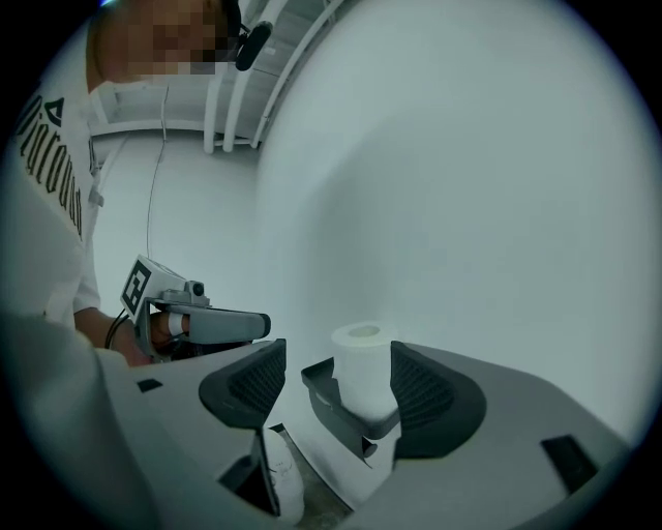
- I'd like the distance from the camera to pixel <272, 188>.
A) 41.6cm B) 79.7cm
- B
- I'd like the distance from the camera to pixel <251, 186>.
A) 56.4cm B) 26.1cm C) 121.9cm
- C
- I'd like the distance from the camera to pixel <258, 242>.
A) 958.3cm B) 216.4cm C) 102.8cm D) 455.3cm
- C
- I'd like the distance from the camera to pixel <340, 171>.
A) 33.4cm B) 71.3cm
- A
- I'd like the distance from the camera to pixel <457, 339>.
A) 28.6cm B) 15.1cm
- B
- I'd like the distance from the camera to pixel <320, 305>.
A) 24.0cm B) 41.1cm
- B
